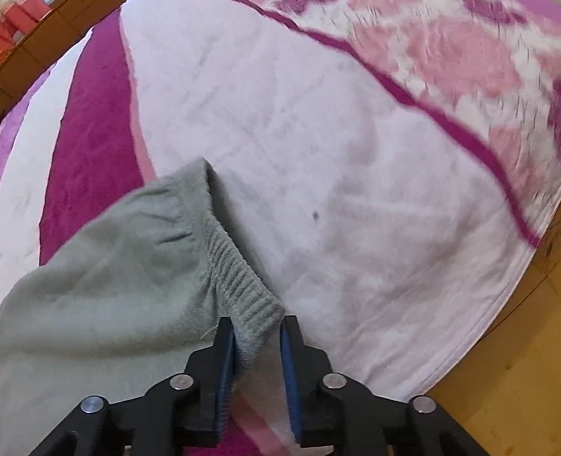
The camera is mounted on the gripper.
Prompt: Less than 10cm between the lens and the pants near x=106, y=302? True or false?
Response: False

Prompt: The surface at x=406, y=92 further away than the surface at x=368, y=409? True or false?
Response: True

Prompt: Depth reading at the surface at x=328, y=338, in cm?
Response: About 13.7cm

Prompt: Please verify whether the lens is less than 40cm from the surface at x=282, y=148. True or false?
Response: True

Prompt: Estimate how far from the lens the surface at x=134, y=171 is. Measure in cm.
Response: About 24.1cm

